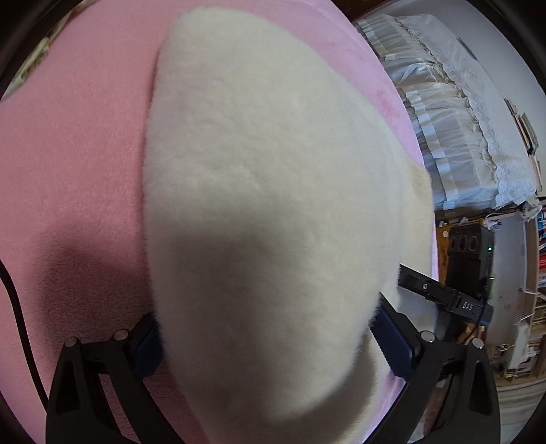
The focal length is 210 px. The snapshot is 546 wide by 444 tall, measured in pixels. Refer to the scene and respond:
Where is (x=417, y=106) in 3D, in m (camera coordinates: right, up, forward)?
(0.820, 0.692, 0.821)

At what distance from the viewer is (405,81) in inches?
33.61

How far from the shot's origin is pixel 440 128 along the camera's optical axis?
0.79m

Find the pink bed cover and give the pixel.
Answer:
[75,164]

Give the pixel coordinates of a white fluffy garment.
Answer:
(273, 191)

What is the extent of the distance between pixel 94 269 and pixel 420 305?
0.25 metres

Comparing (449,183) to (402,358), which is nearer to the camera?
(402,358)

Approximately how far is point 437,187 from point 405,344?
1.18m

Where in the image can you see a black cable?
(17, 307)

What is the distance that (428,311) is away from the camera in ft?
0.52

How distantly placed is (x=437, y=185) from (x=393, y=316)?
1.17 metres

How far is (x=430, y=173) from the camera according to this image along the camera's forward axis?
2.883ft

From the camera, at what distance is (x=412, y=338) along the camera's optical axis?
6.3 cm

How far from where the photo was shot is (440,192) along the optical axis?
852 millimetres

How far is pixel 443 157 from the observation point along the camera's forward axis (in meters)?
0.80

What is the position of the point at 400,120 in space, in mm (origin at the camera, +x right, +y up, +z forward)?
(300, 256, 378)

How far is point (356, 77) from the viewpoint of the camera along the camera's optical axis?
11.17 inches

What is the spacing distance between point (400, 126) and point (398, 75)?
1043mm

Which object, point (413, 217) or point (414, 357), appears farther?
point (413, 217)

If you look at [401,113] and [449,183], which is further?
[449,183]

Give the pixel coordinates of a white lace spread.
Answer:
(461, 120)
